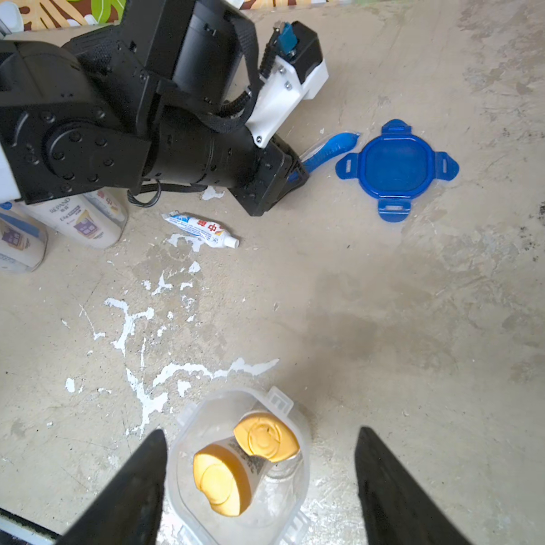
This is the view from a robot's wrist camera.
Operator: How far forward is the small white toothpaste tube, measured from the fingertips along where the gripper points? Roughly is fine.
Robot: 11 inches
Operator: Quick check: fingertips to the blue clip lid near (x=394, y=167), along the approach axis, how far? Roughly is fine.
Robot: 12 inches
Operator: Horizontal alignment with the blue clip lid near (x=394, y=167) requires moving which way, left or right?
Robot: Right
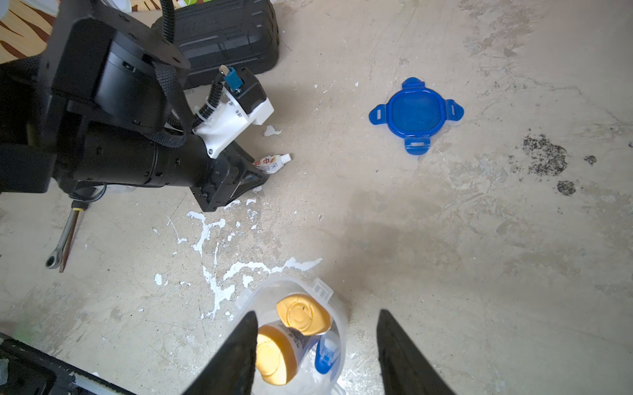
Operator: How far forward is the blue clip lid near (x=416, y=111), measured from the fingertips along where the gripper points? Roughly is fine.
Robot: 11 inches
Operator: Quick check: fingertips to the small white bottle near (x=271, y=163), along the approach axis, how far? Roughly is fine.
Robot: 11 inches
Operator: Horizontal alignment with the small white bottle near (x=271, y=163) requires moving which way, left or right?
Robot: Left
